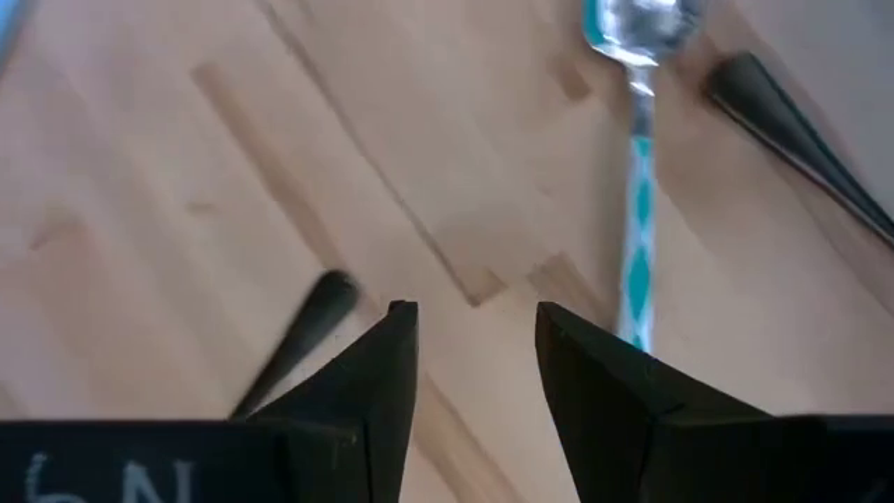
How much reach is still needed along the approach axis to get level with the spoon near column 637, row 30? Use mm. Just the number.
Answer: 78
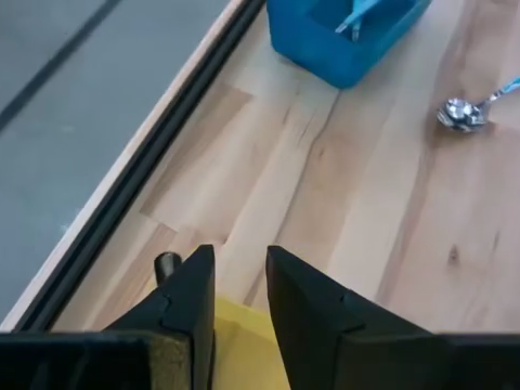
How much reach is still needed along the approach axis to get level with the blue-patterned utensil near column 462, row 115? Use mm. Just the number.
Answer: 245
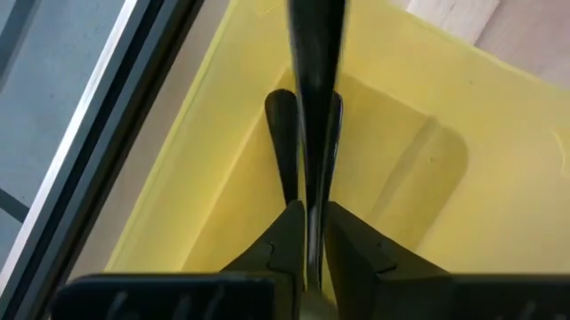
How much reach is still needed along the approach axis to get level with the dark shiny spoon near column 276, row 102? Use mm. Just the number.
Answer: 51
